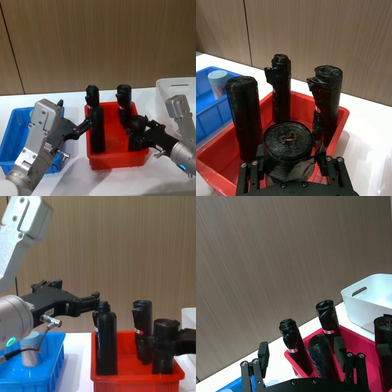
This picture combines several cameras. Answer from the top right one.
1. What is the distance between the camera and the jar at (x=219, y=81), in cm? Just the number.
40
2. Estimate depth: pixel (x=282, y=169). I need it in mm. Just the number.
116
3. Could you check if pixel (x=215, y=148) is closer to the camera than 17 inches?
Yep.
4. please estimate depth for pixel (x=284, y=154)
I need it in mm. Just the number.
117
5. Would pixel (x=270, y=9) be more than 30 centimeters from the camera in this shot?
Yep.
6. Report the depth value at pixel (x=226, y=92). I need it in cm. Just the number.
22
